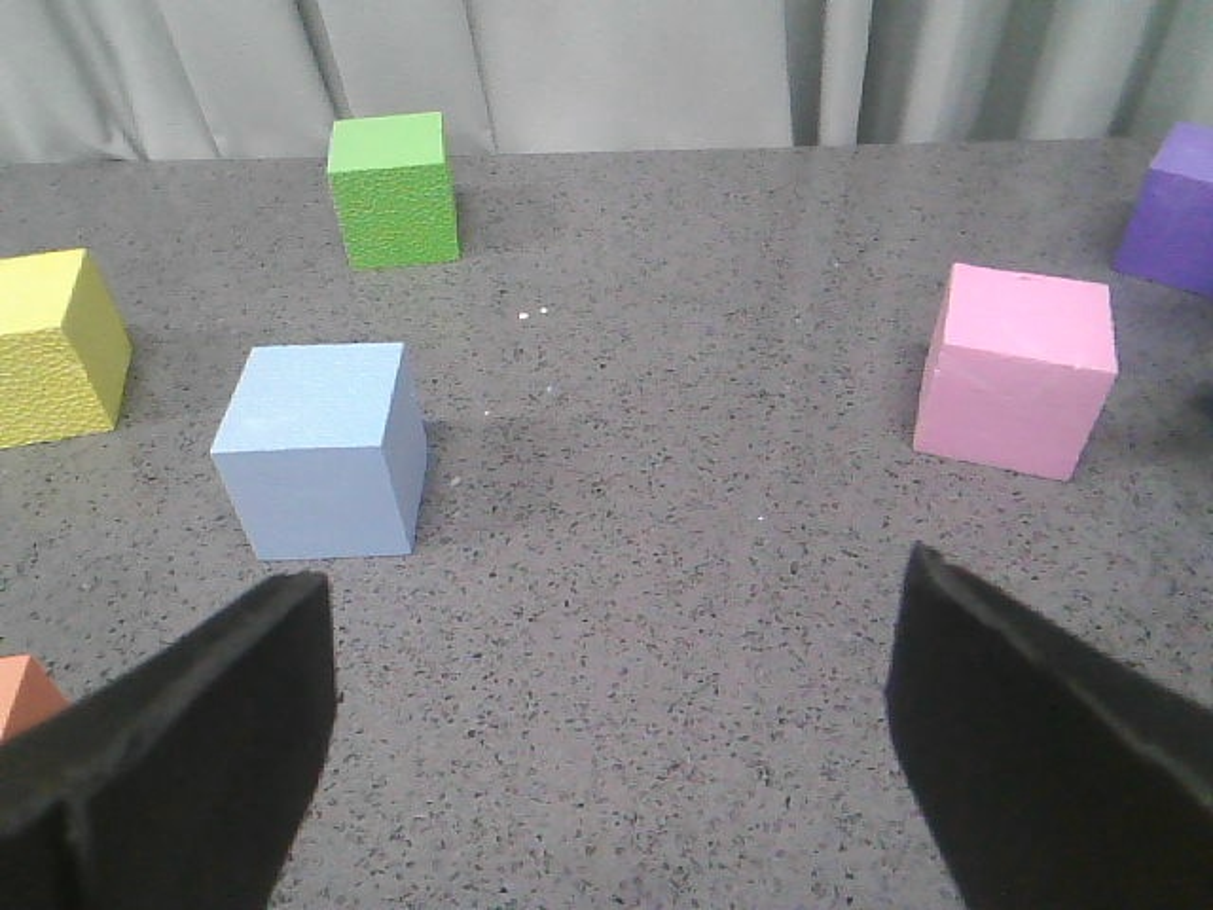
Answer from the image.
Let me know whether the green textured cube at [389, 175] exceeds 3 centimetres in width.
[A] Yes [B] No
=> [A]
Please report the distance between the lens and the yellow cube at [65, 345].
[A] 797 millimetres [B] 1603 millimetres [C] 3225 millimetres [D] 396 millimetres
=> [D]
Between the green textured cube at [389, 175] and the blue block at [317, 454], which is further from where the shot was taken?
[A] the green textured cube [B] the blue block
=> [A]
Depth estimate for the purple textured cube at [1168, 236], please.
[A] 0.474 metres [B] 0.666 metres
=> [A]
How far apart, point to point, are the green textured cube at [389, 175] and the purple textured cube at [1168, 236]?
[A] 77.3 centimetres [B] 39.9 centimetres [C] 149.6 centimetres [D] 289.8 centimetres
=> [B]
